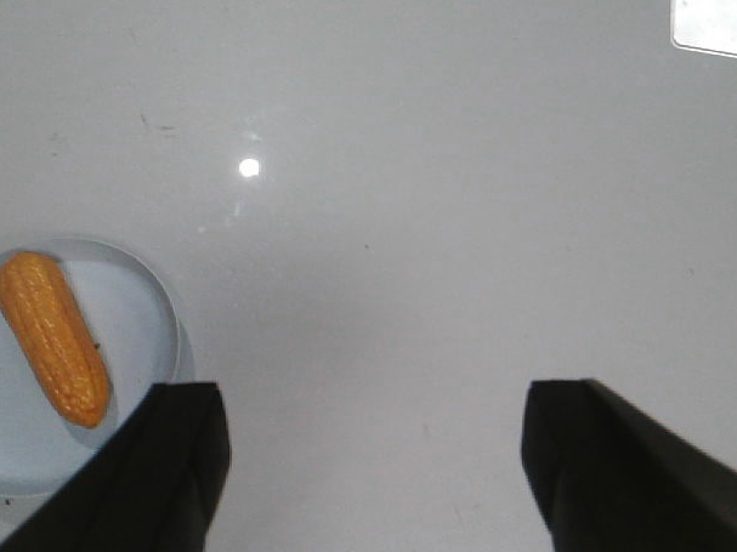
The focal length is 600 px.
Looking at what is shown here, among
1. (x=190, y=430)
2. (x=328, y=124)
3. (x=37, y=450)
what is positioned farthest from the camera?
(x=328, y=124)

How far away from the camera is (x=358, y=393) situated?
0.439 metres

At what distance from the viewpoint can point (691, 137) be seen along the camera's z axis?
1.723 ft

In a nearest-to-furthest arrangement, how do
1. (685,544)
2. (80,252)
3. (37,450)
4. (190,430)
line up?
(685,544), (190,430), (37,450), (80,252)

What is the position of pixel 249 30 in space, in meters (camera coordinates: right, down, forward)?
(-0.108, -0.223, 0.541)

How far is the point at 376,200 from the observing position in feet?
1.611

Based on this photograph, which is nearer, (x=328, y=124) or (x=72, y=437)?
(x=72, y=437)

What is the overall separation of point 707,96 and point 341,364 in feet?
1.331

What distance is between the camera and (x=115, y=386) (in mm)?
431

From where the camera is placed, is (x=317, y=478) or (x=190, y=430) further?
(x=317, y=478)

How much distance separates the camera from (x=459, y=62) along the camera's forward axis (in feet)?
1.774

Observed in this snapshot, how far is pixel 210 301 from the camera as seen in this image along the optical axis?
0.457 m

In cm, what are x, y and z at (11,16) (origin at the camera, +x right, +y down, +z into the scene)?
(-32.2, -23.4, 53.5)

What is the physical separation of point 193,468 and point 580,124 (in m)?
0.508

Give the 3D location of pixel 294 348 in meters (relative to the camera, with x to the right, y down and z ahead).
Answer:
(-0.055, 0.055, 0.448)

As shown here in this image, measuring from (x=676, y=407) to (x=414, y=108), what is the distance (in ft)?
1.033

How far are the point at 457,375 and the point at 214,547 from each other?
20.4 centimetres

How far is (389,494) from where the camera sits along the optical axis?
1.372ft

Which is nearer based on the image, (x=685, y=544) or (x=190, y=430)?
(x=685, y=544)

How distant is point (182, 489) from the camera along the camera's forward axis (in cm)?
8.6

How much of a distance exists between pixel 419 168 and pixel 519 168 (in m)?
0.084

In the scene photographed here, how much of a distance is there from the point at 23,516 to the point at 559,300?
41.1 centimetres

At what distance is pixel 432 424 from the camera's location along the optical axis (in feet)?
1.427
